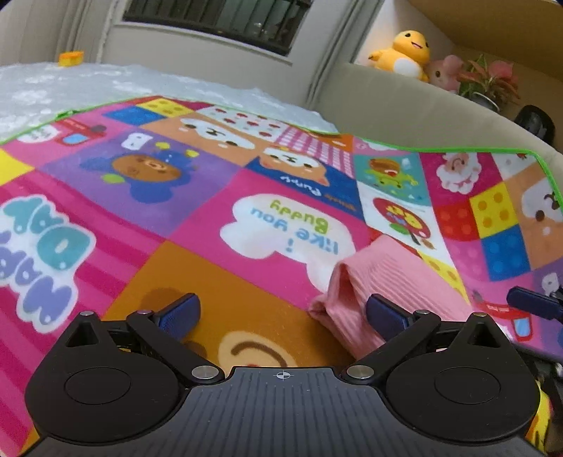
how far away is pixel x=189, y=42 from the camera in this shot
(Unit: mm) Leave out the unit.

1474

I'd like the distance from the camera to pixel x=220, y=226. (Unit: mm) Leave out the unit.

235

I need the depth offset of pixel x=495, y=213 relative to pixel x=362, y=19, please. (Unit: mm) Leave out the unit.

-778

